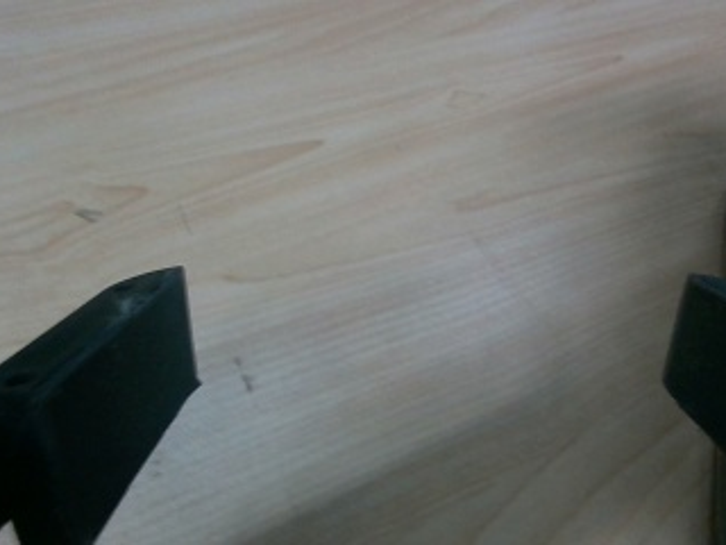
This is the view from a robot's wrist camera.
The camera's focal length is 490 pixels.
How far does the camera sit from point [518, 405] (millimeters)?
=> 150
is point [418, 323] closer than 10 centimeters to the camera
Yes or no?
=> No
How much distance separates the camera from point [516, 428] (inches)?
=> 5.7
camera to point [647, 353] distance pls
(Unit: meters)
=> 0.162
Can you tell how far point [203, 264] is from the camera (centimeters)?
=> 17.3
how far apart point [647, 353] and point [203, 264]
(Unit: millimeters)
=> 155
